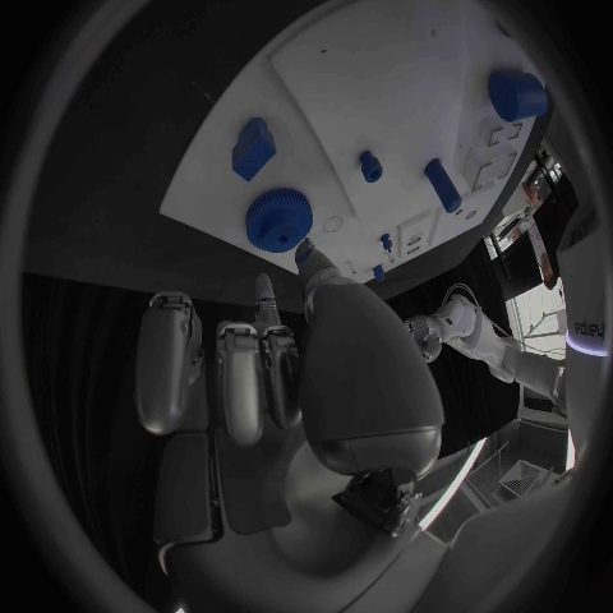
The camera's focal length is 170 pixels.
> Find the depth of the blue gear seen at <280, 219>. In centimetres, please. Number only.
12.7
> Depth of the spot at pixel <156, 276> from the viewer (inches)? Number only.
6.3
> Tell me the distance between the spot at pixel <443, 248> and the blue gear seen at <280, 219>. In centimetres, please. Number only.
42.6
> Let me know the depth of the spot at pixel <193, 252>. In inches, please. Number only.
6.1
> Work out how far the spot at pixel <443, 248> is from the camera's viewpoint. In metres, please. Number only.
0.332
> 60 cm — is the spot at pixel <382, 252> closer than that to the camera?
Yes.
